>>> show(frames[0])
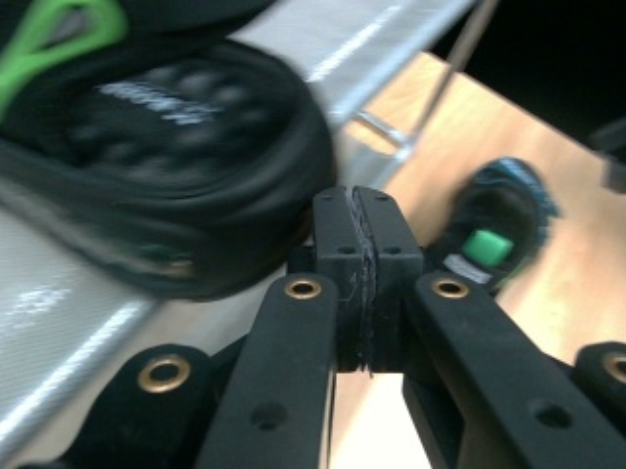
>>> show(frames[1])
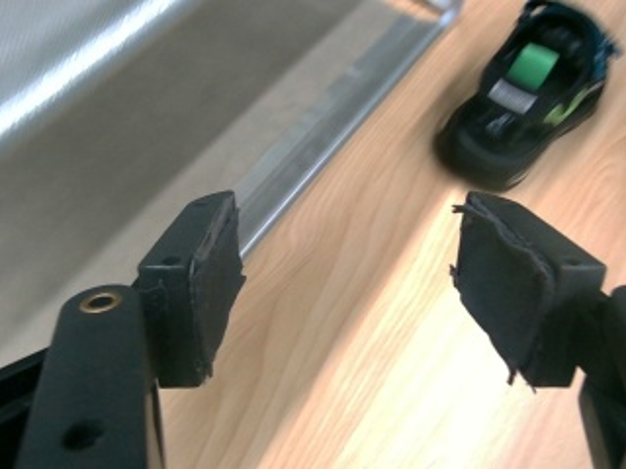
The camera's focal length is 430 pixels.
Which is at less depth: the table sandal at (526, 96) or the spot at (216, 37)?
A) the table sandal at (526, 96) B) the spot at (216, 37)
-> A
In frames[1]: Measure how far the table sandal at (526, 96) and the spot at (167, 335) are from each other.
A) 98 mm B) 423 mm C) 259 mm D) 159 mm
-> C
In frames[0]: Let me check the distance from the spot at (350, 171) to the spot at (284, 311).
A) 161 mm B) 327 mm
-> B
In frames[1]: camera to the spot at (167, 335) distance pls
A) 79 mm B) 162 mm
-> A
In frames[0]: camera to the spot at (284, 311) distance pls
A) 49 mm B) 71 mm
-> B
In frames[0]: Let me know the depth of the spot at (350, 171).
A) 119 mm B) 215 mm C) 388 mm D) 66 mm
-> C
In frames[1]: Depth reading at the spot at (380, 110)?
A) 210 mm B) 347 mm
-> B
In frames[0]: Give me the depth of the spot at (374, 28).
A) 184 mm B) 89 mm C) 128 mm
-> A
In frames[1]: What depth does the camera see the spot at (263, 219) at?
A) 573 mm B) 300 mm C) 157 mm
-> B
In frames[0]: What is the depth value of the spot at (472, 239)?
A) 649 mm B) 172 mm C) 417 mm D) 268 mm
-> D
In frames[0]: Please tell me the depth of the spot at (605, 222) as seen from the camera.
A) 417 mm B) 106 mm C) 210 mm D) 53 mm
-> A
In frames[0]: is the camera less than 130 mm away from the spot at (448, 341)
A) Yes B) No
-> A
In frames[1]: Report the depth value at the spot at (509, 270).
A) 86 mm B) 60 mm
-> A
